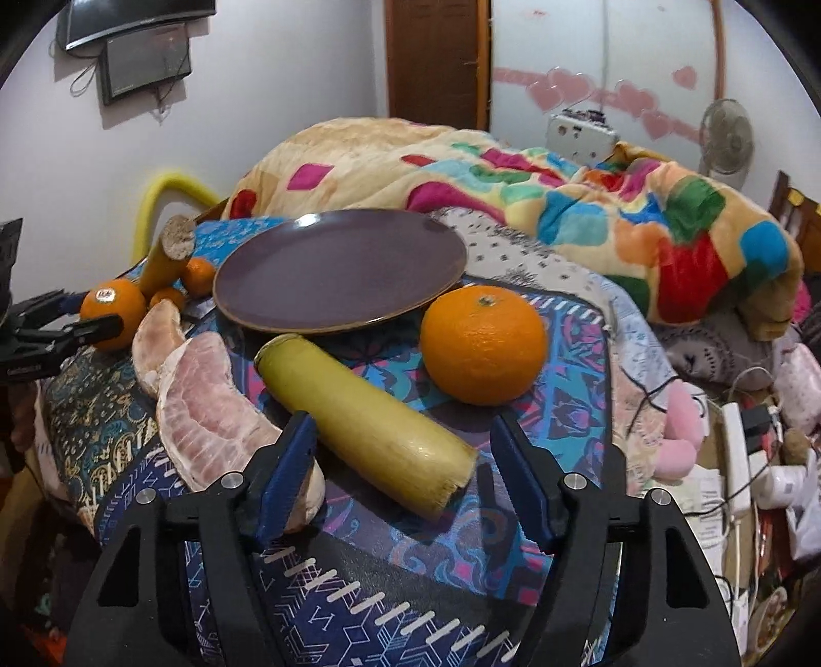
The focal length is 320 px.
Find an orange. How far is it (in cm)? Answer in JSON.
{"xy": [483, 341], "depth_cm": 13.0}
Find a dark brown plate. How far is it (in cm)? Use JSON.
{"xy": [357, 267], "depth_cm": 23.9}
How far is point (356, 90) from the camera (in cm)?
187.9
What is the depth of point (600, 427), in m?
0.135
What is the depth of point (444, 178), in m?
0.431
